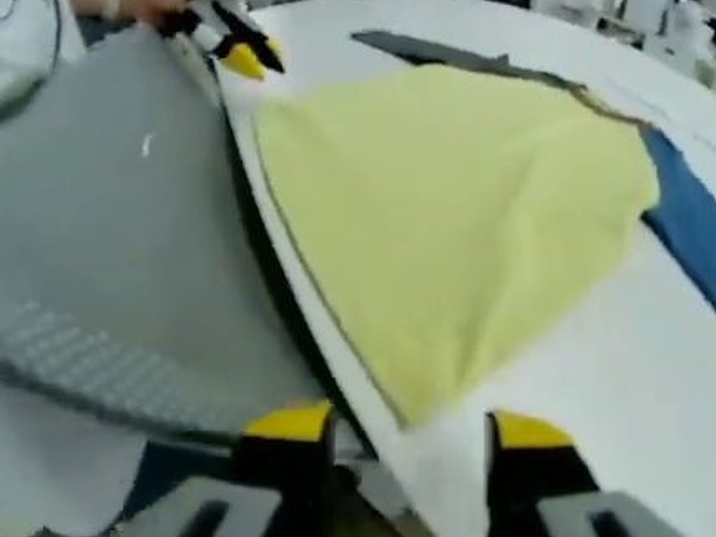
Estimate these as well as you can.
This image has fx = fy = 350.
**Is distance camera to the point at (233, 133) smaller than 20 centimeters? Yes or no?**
no

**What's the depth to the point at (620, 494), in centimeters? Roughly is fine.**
around 5 centimeters

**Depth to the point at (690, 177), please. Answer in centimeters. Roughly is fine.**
around 22 centimeters

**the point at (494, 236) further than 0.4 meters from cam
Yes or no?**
no

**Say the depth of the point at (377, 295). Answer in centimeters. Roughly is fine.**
around 20 centimeters

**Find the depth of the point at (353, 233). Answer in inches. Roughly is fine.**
around 9 inches

